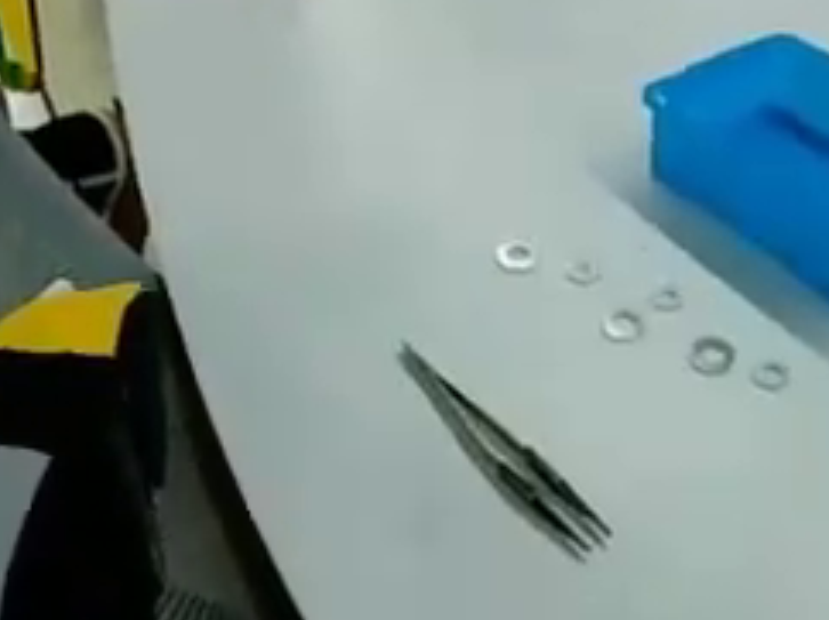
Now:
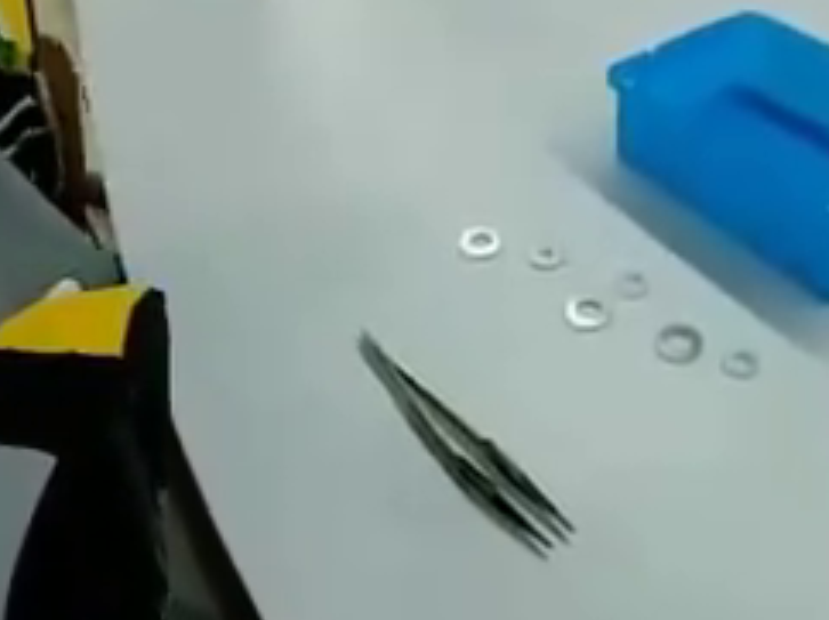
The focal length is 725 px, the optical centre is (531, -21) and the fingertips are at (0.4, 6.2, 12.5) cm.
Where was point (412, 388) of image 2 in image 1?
[454, 397]
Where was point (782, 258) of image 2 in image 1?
[812, 274]
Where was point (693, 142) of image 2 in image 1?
[728, 160]
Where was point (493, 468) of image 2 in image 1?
[533, 474]
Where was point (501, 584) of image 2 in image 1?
[537, 587]
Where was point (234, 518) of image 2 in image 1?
[274, 524]
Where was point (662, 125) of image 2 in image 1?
[697, 143]
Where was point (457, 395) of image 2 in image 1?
[496, 404]
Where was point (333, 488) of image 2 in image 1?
[374, 494]
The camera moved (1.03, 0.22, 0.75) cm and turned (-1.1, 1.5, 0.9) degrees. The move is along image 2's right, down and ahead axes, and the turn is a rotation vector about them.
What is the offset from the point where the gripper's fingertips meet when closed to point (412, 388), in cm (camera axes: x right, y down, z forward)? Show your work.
Same point in image 1: (454, 397)
Lens distortion: too large to triangulate
Depth by eye: about 24.8 cm
Right of the camera: about -4.6 cm
Down from the camera: about 16.0 cm
Offset = (right, down, depth) - fingertips = (-4.6, 16.0, 24.8) - (0.4, 6.2, 12.5) = (-5.0, 9.8, 12.3) cm
Between the fingers? no
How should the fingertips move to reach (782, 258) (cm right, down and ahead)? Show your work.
Same point in image 1: (812, 274)
Lens distortion: too large to triangulate
Depth by eye: about 29.8 cm
Right of the camera: about 11.4 cm
Down from the camera: about 12.7 cm
Offset = (right, down, depth) - fingertips = (11.4, 12.7, 29.8) - (0.4, 6.2, 12.5) = (11.0, 6.5, 17.3) cm
Between the fingers? no
